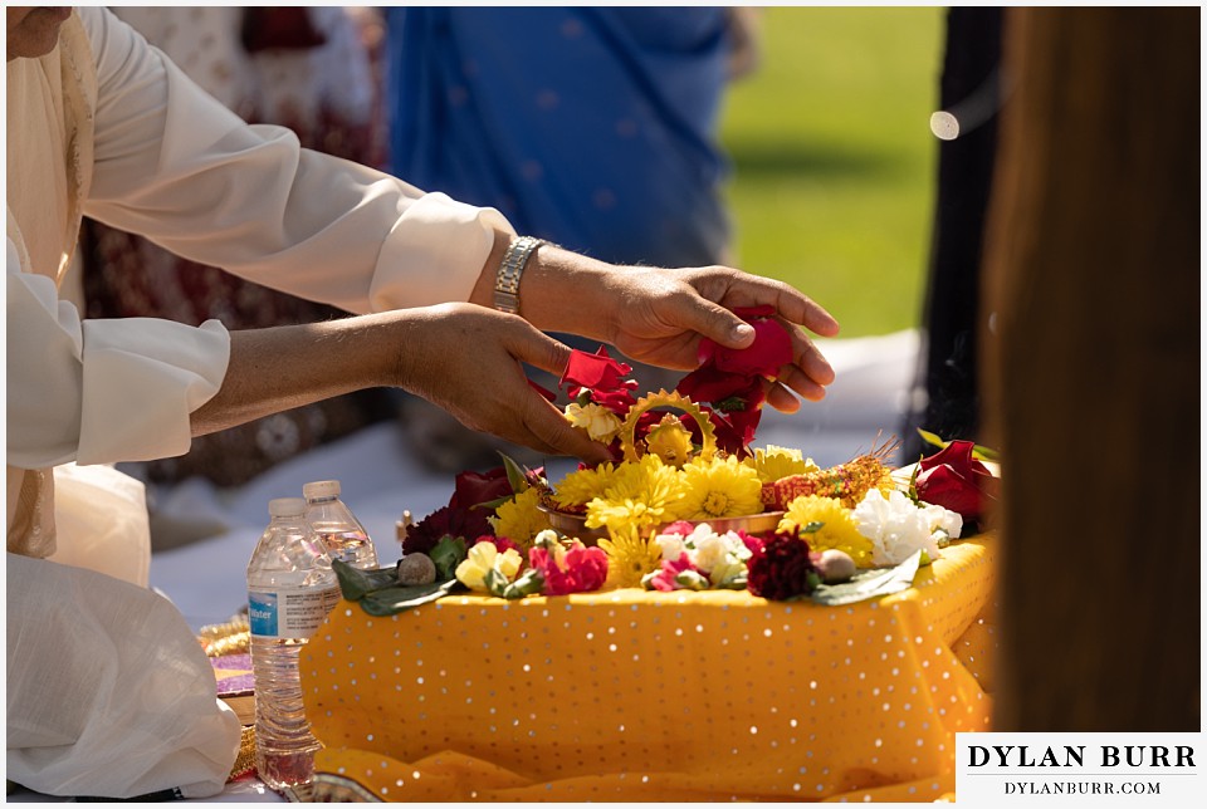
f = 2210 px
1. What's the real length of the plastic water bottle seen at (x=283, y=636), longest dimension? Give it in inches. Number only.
7.9
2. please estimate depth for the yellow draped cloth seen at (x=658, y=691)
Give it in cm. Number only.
136.1
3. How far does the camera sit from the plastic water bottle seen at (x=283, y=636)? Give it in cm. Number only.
146.6
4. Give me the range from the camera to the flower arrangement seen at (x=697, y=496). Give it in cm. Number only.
145.1
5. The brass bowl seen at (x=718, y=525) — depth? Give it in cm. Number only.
143.6
